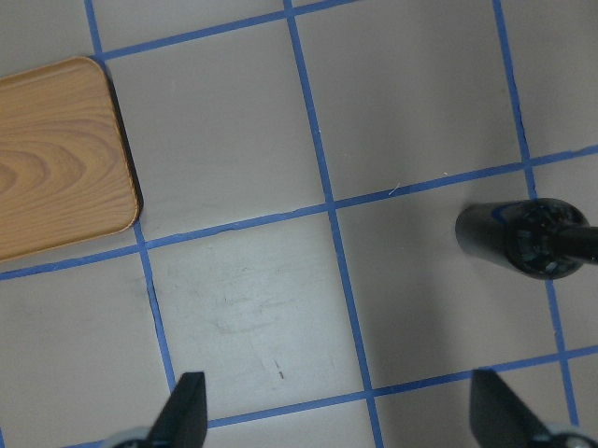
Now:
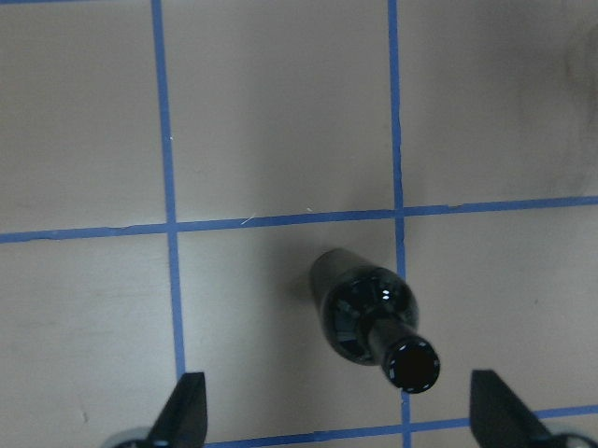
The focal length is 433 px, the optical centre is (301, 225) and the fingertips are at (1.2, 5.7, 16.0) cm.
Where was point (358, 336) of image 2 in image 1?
[550, 251]
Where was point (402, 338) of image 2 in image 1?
out of view
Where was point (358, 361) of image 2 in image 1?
[541, 276]
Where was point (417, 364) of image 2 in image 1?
out of view
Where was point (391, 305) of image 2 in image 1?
[569, 224]
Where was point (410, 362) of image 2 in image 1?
out of view
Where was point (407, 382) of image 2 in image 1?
out of view
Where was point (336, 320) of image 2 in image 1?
[520, 246]
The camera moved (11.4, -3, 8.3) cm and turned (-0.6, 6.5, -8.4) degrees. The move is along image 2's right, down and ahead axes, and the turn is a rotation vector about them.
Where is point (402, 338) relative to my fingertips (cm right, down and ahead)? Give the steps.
In image 1: out of view, so can't triangulate
Depth by eye ≈ 23.2 cm
Right of the camera = (x - centre x) × depth / focal length = (402 - 301) × 23.2 / 433 = 5.4 cm
Down from the camera = (y - centre y) × depth / focal length = (338 - 225) × 23.2 / 433 = 6.1 cm
Offset = (right, down, depth) - fingertips = (5.4, 6.1, 23.2) - (1.2, 5.7, 16.0) = (4.2, 0.4, 7.2) cm
Would closing now pinch that exact spot? no
